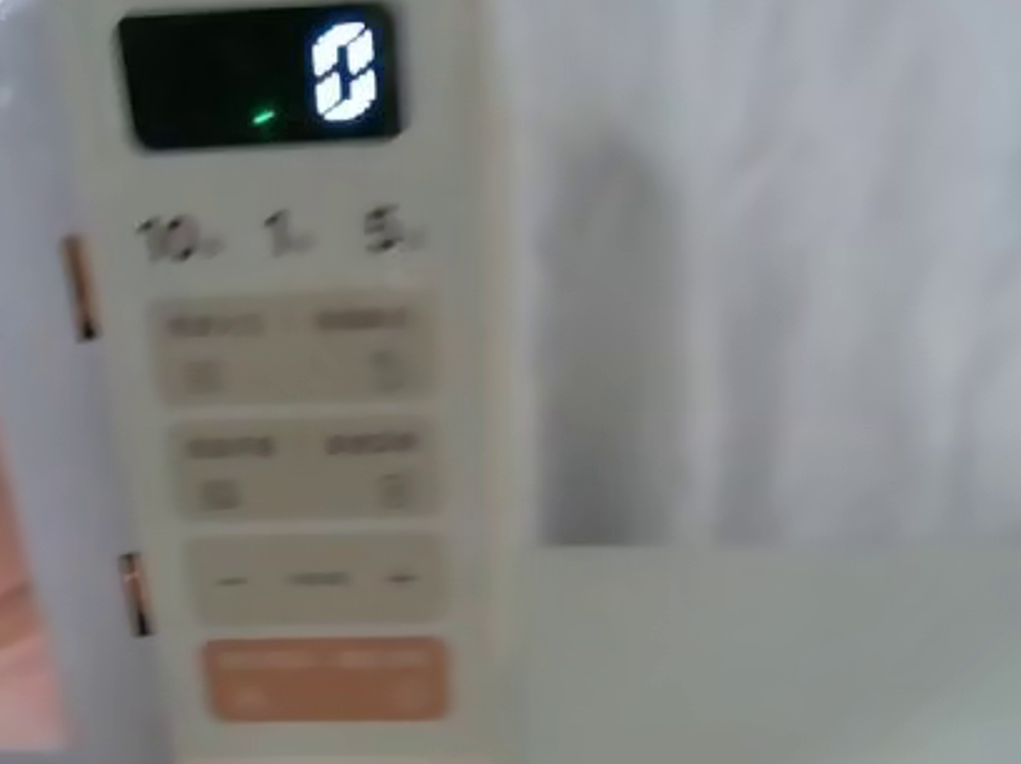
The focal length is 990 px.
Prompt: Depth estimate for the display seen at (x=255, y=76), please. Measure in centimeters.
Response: 18.0 centimeters

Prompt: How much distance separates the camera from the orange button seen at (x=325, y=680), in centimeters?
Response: 23.4 centimeters

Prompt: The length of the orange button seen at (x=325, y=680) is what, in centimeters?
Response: 5.8 centimeters

